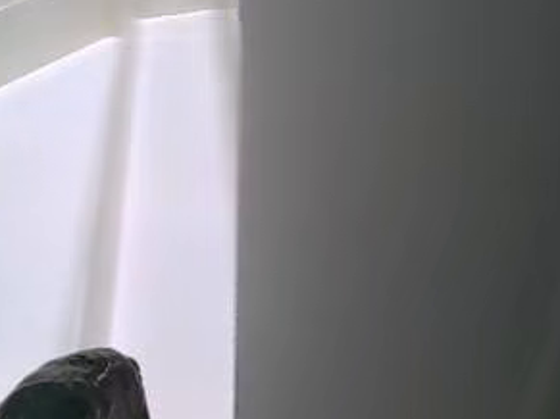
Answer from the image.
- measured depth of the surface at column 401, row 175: 6 centimeters
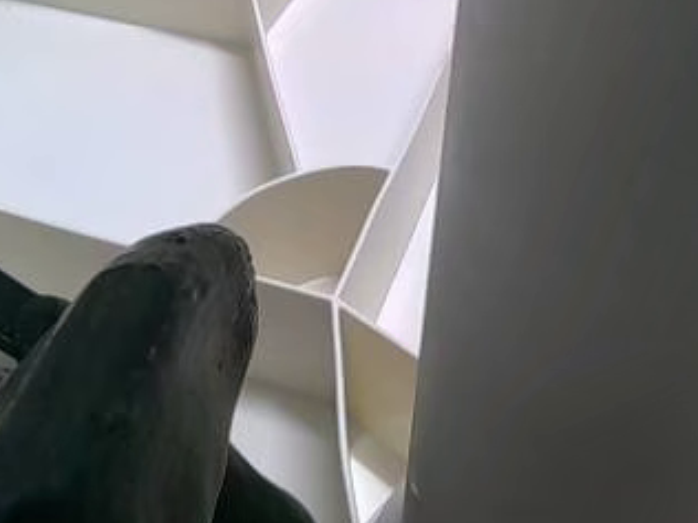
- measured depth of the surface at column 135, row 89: 28 centimeters
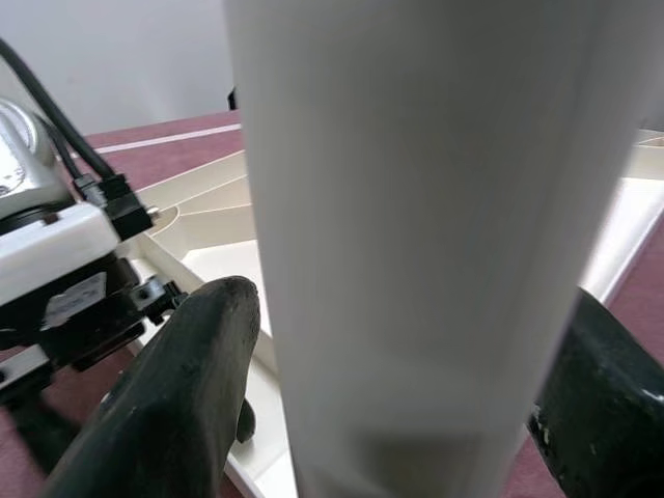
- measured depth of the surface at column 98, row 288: 14 centimeters
